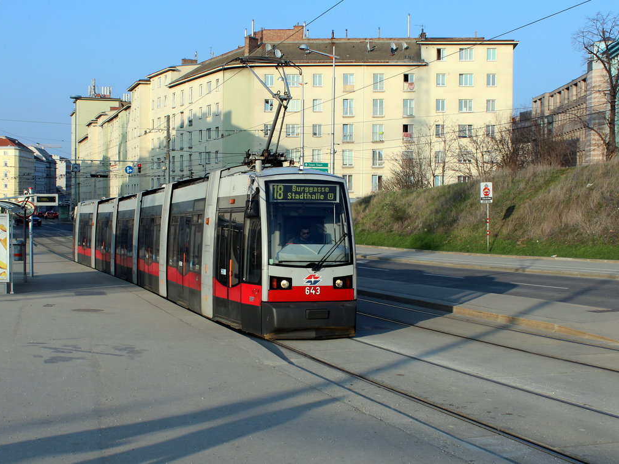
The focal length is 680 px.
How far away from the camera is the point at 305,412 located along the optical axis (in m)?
6.71

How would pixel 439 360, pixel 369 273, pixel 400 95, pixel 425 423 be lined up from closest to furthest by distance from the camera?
pixel 425 423 < pixel 439 360 < pixel 369 273 < pixel 400 95

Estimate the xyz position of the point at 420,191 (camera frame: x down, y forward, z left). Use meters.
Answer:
(-2.76, 46.88, -7.67)

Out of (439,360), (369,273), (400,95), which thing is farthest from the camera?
(400,95)

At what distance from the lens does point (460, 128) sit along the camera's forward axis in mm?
68501

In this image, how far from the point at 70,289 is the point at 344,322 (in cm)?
1205

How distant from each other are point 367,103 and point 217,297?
57355mm

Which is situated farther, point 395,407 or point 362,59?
point 362,59

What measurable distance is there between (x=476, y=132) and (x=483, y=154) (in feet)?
24.3

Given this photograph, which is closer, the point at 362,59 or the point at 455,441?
the point at 455,441

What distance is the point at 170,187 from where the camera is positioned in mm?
18268

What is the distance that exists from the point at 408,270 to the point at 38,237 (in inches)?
1907

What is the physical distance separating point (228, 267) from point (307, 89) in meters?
57.8

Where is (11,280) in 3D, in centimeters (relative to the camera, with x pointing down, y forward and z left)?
(127, 1791, 789)

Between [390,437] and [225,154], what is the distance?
62.6m

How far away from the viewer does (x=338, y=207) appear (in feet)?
38.2

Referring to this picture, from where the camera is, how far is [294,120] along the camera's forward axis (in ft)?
218

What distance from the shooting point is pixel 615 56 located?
160ft

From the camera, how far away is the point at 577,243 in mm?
31795

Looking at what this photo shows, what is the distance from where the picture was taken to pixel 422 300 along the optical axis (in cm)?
1694

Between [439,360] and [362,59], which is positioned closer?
[439,360]

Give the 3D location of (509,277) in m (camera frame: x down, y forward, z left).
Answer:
(1.58, 23.66, -6.94)

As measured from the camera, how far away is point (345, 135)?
6792 centimetres
